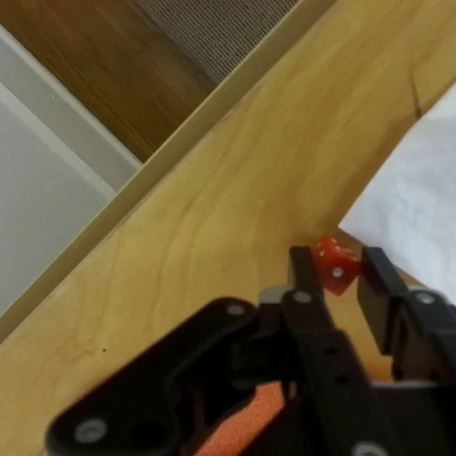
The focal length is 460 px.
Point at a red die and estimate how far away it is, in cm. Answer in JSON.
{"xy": [336, 260], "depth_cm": 16.7}
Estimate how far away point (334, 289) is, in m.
0.172
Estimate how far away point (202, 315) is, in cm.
11.8
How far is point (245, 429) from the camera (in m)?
0.205
